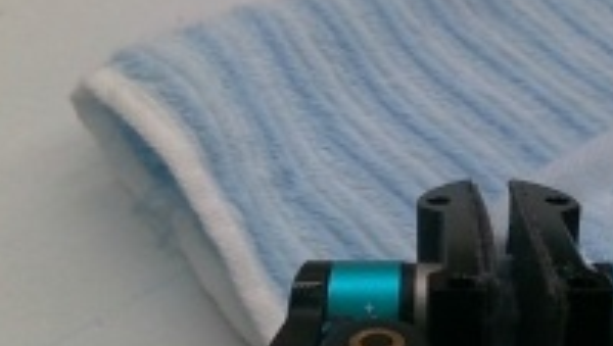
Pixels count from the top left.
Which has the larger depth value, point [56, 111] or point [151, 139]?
point [56, 111]

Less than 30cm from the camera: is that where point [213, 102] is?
yes

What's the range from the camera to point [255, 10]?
~18.7cm

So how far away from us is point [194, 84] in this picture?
~16.5cm

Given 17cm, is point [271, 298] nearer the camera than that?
yes

